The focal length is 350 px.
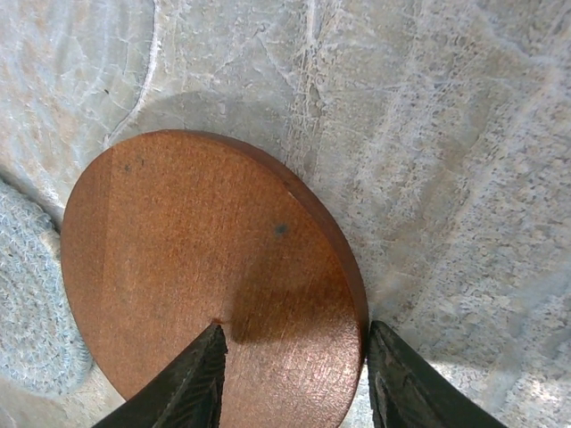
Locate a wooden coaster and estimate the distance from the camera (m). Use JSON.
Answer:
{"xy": [206, 268], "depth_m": 0.097}

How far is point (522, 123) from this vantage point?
2.73 inches

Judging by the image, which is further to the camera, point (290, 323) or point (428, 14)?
point (290, 323)

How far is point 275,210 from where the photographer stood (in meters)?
0.085

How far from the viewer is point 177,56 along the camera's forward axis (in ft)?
0.315

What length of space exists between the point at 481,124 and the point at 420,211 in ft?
0.074

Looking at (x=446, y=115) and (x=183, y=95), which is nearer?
(x=446, y=115)

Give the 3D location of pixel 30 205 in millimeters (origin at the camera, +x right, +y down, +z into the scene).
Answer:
(-101, -4, 135)

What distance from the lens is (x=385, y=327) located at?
0.284 ft

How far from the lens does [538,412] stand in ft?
0.273

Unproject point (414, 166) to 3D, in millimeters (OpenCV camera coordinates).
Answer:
(29, -11, 80)

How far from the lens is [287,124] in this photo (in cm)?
8.9

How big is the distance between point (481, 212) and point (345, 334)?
0.042 m

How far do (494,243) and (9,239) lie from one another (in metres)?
0.174

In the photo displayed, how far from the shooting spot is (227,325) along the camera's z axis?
100mm

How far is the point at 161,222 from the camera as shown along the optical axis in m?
0.099

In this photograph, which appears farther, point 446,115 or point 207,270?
point 207,270

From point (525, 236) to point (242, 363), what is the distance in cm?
8.0
